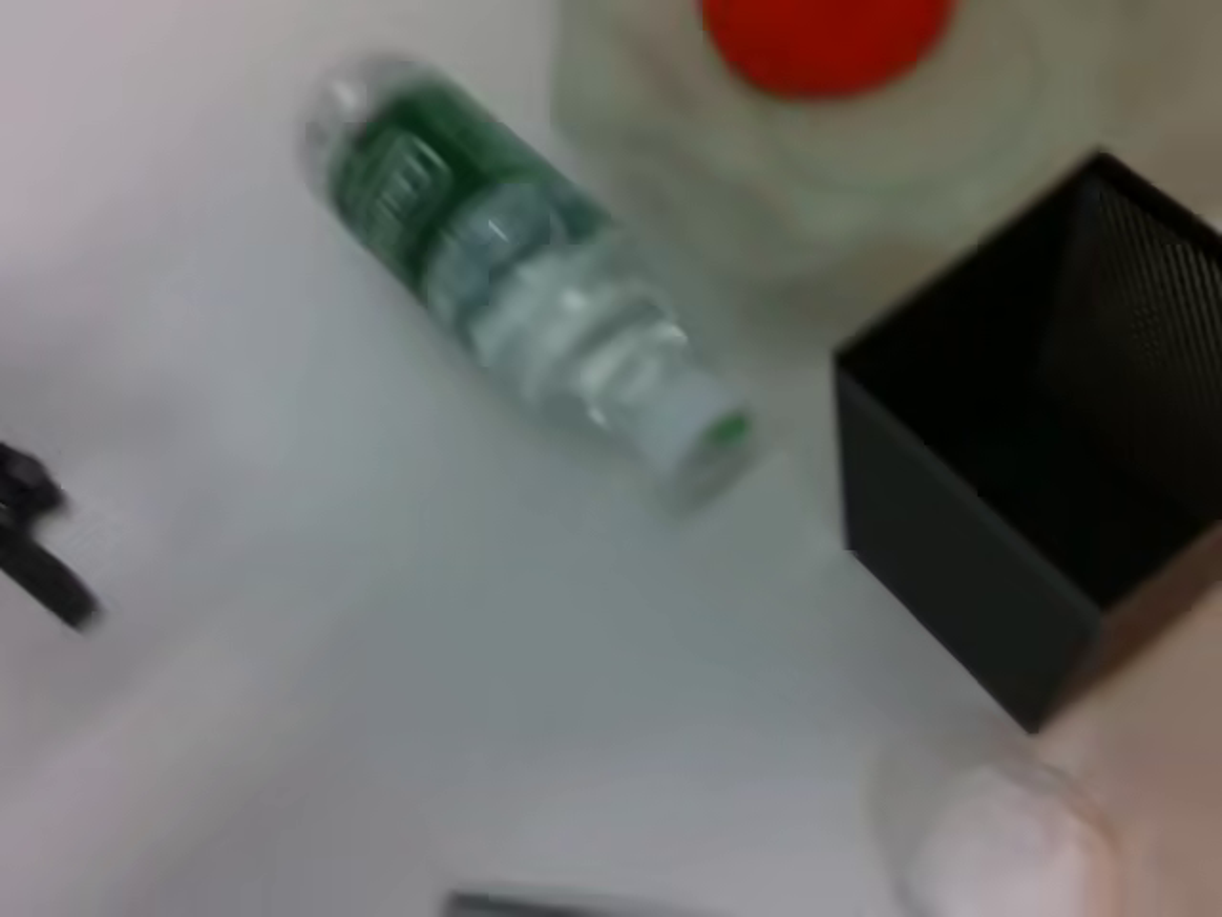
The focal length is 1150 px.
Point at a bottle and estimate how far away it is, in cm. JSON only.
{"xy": [516, 262], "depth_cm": 32.7}
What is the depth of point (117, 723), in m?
0.348
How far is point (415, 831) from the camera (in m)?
0.315
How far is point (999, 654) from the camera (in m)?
0.269
